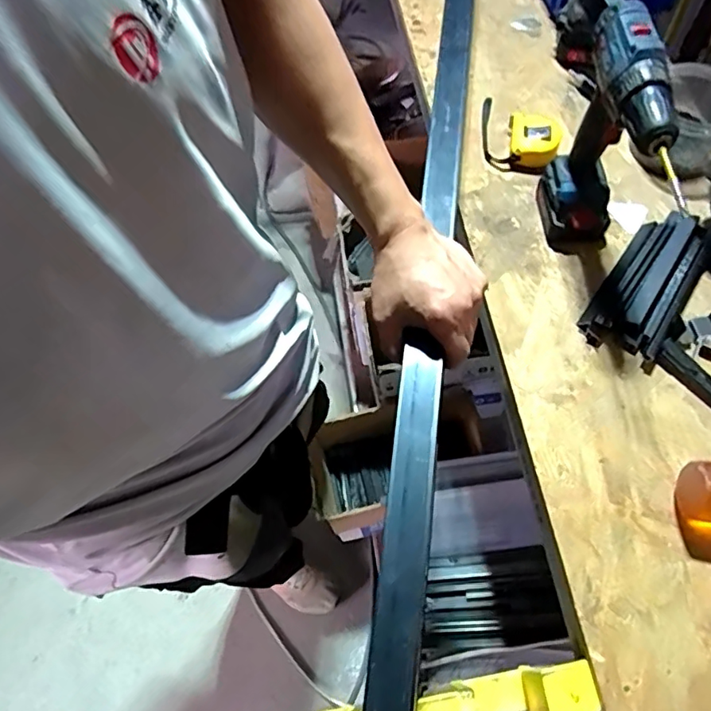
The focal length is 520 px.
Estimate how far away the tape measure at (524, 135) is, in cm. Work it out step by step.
Edge pixels: (481, 135), (563, 135)
Real size ≈ 10.8 cm
Size in pixels = 563 − 481 = 82 px
Depth = focal length × real size ÷ size in pixels = 520 × 10.8 ÷ 82 = 68.5 cm
